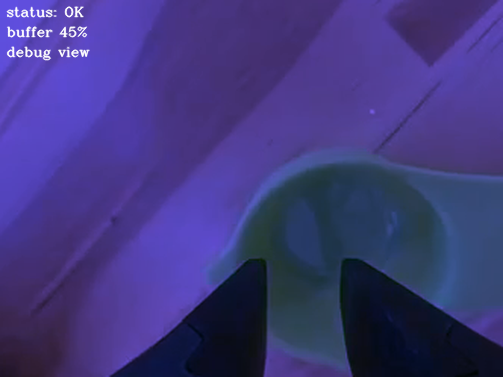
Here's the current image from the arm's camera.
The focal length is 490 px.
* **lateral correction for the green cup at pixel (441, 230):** right
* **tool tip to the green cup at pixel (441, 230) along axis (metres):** 0.035
